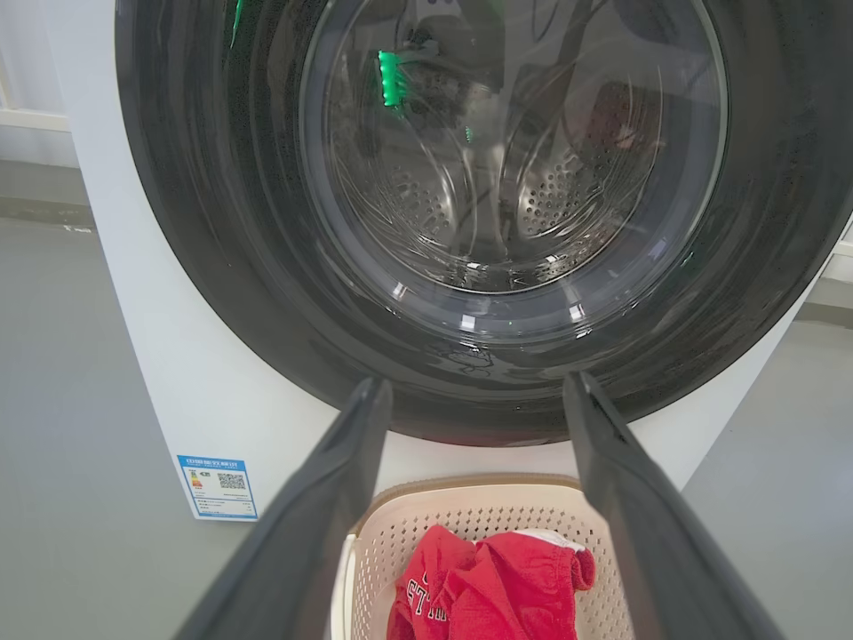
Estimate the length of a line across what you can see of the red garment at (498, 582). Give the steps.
Actual size ~ 18.6 cm
Opposite edges: (397, 582), (593, 582)
Size in the image = 593 - 397 = 196 px
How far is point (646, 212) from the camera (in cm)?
33.7
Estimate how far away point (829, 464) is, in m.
0.745
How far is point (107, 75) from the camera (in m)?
0.238
